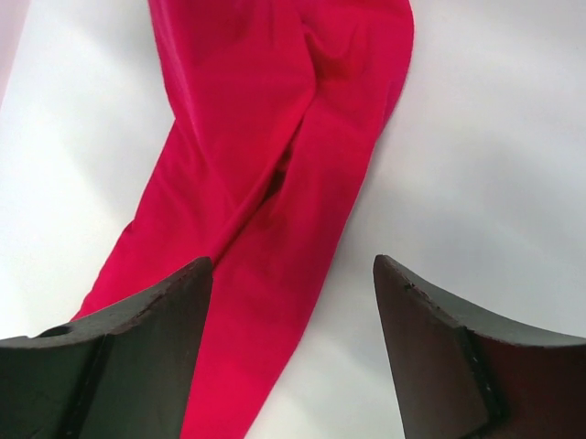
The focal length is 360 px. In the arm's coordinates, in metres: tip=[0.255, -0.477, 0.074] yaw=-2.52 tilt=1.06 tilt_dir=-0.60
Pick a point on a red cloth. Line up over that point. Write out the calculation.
Red cloth: pixel (284, 87)
Spot straight below the gripper: (343, 261)
Offset right in the picture ≈ -0.022 m
Offset up in the picture ≈ 0.093 m
Picture right, in the arm's axes = (cos(yaw), sin(yaw)) = (cos(-2.52), sin(-2.52)) = (-0.813, -0.582)
Picture up, in the arm's axes = (-sin(yaw), cos(yaw)) = (0.582, -0.813)
Move = offset right * picture right + offset up * picture up = -0.022 * (-0.813, -0.582) + 0.093 * (0.582, -0.813) = (0.072, -0.063) m
Goal = tip + move = (0.255, -0.477) + (0.072, -0.063) = (0.327, -0.540) m
Distance to move = sqrt(0.072^2 + (-0.063)^2) = 0.096 m
Already lined up (within 0.02 m)? 0.096 >= 0.02, so no
